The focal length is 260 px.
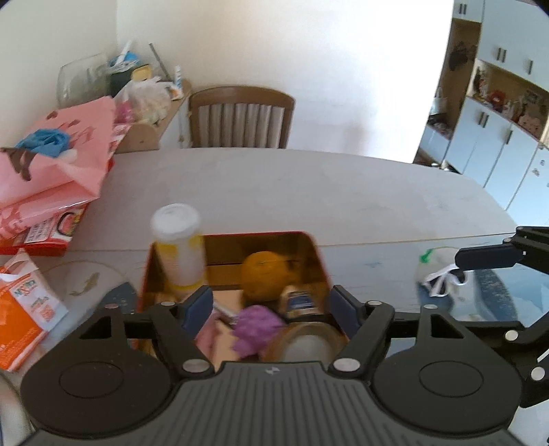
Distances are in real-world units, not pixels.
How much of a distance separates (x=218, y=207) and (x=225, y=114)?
0.789m

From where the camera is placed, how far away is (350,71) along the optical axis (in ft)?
3.314

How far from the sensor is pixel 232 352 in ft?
0.782

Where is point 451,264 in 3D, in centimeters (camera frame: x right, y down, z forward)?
(28.2, 5.6, 33.1)

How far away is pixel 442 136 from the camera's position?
7.412 ft

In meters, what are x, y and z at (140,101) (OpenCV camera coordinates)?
(-0.332, -0.320, 0.526)

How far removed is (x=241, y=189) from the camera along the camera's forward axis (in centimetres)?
45.0

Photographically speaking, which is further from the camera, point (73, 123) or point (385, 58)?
point (385, 58)

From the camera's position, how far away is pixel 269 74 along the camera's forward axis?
991mm

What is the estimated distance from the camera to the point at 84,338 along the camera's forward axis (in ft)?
0.209

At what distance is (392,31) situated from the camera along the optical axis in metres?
0.856

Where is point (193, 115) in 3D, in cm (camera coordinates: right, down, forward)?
(-32.9, -47.4, 96.4)

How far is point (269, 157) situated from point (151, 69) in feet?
2.105

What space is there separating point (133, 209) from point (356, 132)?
1.188 meters

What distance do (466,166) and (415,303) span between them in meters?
2.536

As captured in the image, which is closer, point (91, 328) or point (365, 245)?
point (91, 328)

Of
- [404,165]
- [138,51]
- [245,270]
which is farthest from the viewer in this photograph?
[138,51]

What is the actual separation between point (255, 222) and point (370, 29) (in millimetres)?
1131

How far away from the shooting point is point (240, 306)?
27.9cm

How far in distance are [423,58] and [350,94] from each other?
1.638ft

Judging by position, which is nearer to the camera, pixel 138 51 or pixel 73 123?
pixel 73 123

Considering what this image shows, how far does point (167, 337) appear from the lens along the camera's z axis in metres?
0.073

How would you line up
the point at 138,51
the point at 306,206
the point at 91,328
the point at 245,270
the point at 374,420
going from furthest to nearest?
the point at 138,51 > the point at 306,206 > the point at 245,270 > the point at 91,328 > the point at 374,420
